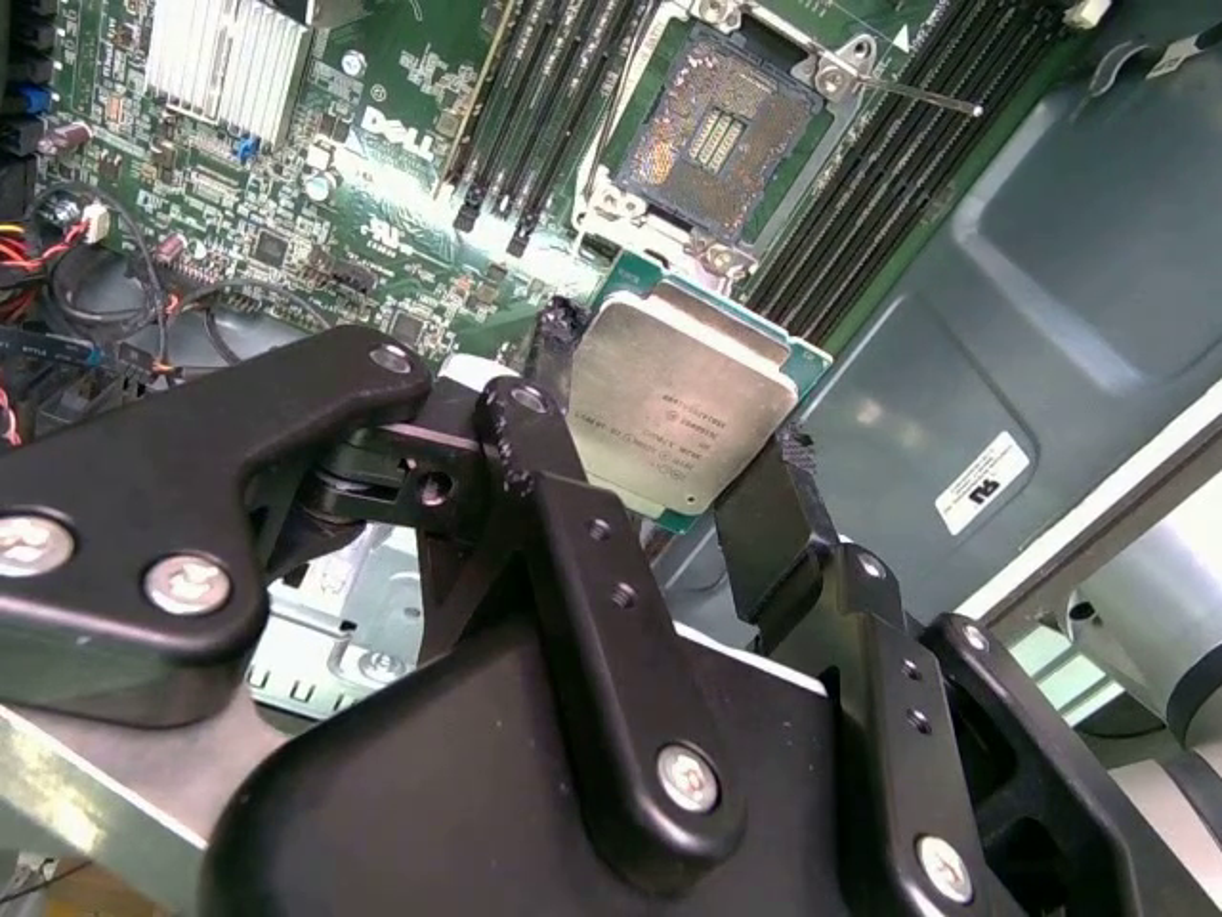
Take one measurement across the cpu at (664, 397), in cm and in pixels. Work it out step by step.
True size ~ 4.2 cm
Endpoints: (575, 350), (759, 448)
Size in the image = sqrt((759 - 575)**2 + (448 - 350)**2) = 208 px
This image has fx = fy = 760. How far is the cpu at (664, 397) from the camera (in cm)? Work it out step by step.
Depth = focal length * true size / size in the image = 760 * 4.2 / 208 = 15.3 cm
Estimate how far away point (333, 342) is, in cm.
10.1
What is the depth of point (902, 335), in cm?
28.1
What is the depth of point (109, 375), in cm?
27.2
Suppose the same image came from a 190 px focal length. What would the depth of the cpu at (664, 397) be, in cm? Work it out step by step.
Depth = focal length * true size / size in the image = 190 * 4.2 / 208 = 3.8 cm
